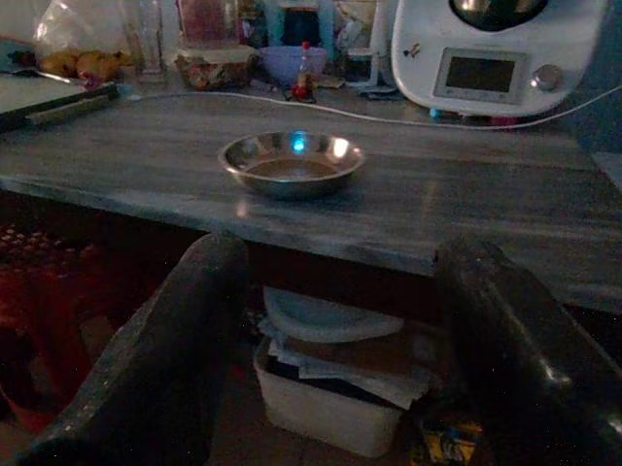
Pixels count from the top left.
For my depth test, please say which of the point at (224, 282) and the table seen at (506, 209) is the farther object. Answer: The table seen at (506, 209)
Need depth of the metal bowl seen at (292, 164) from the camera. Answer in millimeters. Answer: About 401 millimeters
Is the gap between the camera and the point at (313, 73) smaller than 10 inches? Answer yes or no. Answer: No
